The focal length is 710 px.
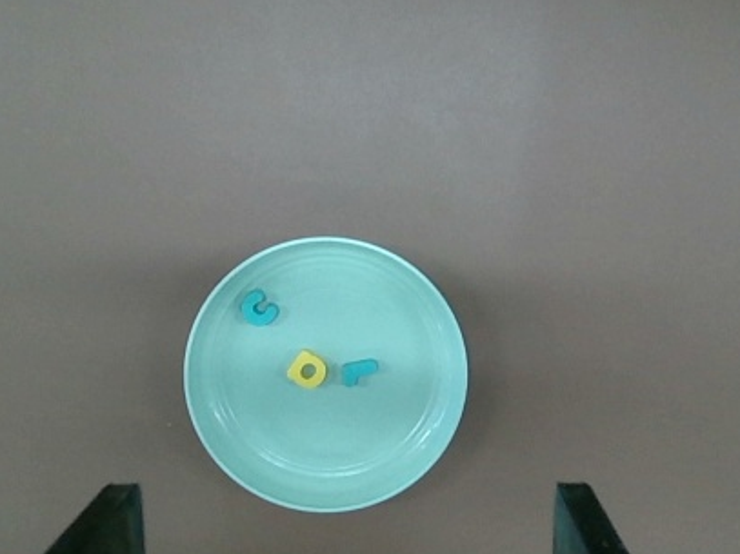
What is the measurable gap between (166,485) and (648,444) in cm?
36.5

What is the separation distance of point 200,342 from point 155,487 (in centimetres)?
12.4

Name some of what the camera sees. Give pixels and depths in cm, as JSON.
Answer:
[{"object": "foam letters", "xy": [308, 356], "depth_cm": 51.5}]

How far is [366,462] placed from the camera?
1.735 ft

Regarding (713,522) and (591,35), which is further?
(713,522)

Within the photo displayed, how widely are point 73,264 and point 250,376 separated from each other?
0.496ft

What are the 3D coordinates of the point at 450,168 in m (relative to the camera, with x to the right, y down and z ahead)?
(0.058, -0.079, 0.505)

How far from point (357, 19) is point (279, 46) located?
0.059 metres

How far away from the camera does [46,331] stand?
523 millimetres

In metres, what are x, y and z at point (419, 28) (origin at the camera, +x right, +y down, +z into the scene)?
(0.035, -0.177, 0.490)

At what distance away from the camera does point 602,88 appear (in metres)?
0.496

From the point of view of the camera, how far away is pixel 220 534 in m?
0.547

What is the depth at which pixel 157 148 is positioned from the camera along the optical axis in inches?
19.80

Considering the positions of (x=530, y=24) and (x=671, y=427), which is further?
(x=671, y=427)

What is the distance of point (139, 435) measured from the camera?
1.756 ft

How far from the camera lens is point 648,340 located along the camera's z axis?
0.524m

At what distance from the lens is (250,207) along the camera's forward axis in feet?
1.672
